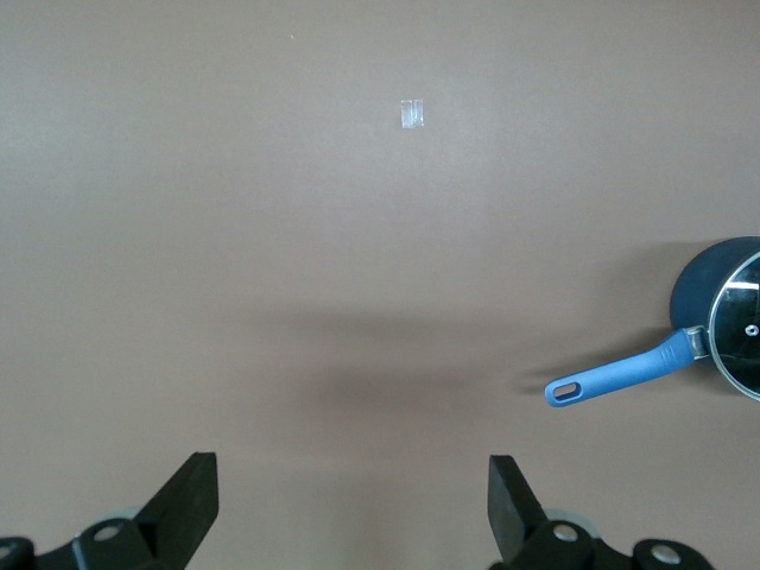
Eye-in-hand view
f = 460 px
Horizontal alignment with the handle @ (x=679, y=350) requires moving which way, left or right? Tell me briefly.
The answer is right.
What advance is still needed to bring the fingertips level with the handle @ (x=679, y=350)? Tell me briefly.
Still 29.4 centimetres.
